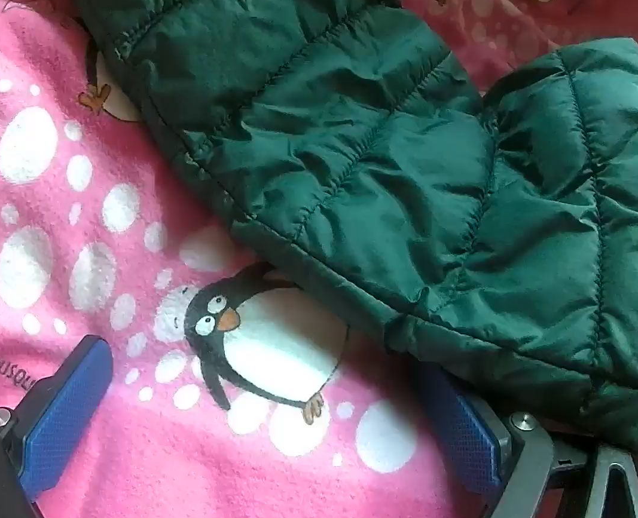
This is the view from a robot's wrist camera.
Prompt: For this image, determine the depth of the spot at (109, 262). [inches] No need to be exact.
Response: 4 in

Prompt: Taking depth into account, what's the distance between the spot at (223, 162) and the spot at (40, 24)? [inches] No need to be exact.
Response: 3 in

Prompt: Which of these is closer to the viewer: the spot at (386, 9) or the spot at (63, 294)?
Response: the spot at (63, 294)

